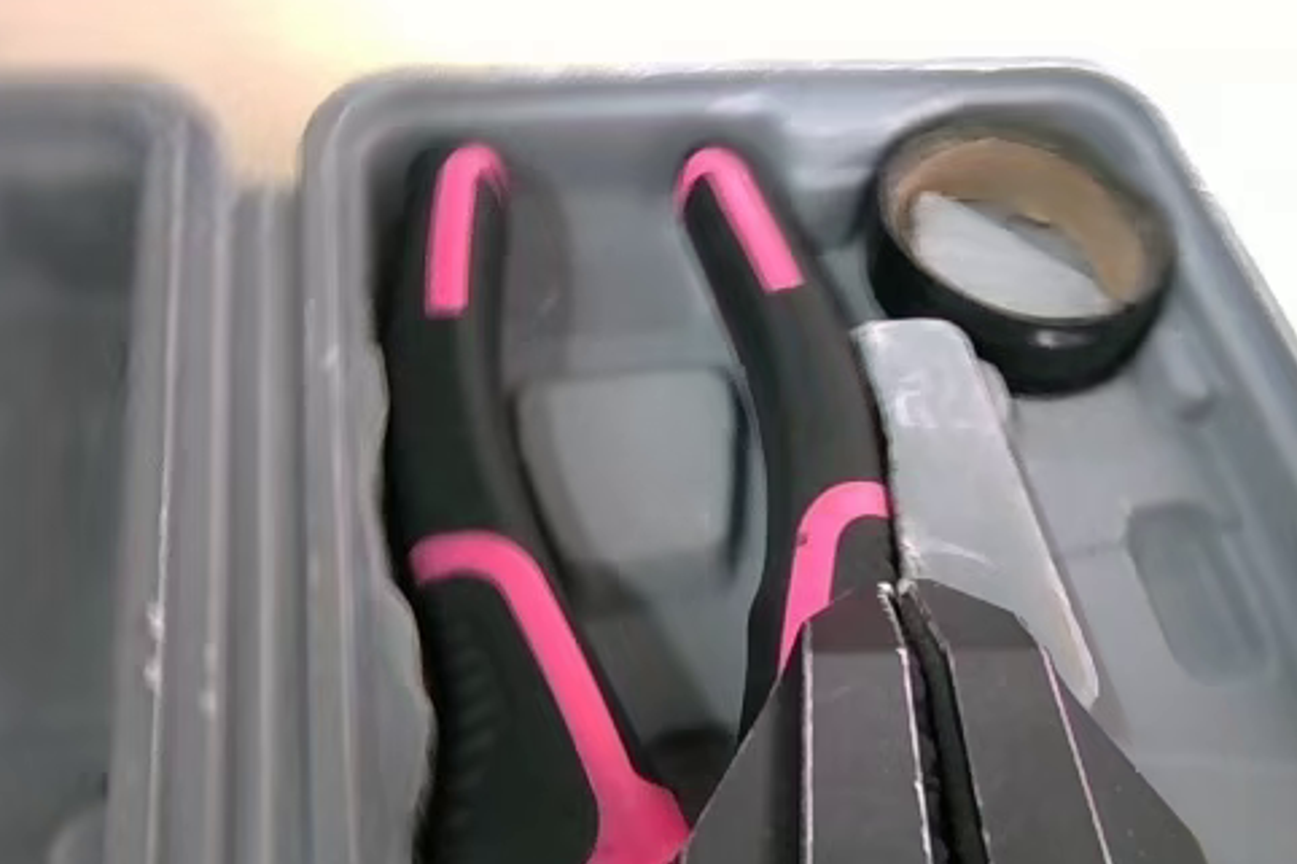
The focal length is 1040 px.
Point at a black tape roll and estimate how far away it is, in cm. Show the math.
Position in the image: (1040, 178)
Opposite edges: (882, 166), (1147, 325)
Span in the image = sqrt((1147 - 882)^2 + (325 - 166)^2) = 309 px
True span: about 4.1 cm
Depth = focal length * true span / span in the image = 1040 * 4.1 / 309 = 13.8 cm
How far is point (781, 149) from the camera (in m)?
0.140
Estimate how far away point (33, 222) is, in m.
0.115
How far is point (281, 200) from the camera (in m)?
0.115
